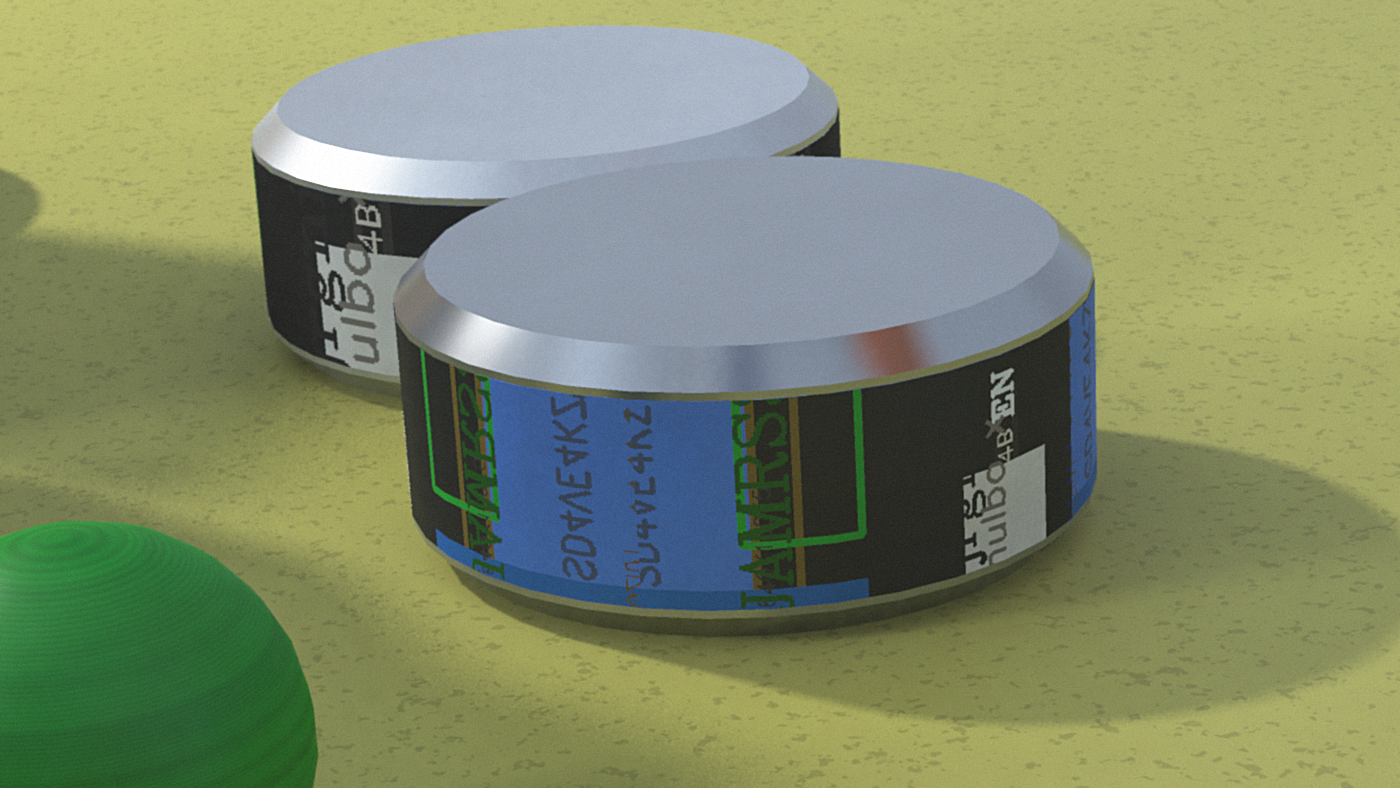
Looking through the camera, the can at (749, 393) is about 35.9 centimetres away.
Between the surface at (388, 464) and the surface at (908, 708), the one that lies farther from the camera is the surface at (388, 464).
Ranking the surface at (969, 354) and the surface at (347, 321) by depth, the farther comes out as the surface at (347, 321).
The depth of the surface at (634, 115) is 45.7 centimetres.
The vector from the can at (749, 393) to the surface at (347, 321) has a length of 10.8 centimetres.
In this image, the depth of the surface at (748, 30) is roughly 65.2 centimetres.
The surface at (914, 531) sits 36.9 centimetres from the camera.
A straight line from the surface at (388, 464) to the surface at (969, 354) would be 9.8 centimetres long.
